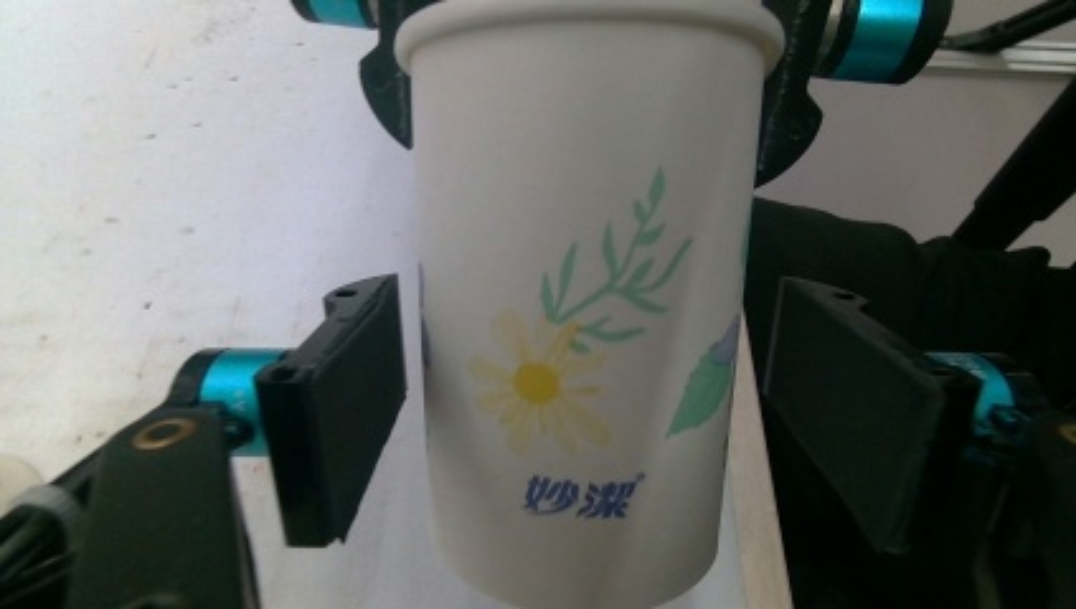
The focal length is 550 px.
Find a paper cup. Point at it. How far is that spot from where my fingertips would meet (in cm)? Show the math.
Where the fingertips would meet: pixel (585, 340), depth ≈ 11.4 cm
Paper cup: pixel (587, 100), depth ≈ 5.8 cm
Forward = object depth - fingertip depth = 5.8 - 11.4 = -5.6 cm
Right of the fingertips ≈ -0.4 cm
Down from the fingertips ≈ -2.9 cm
Total distance = √(forward² + right² + down²) = √((-5.6)² + (-0.4)² + (-2.9)²) = 6.3 cm
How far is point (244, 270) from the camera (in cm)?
20.1
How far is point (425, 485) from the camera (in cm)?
16.8
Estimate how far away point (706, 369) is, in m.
0.073
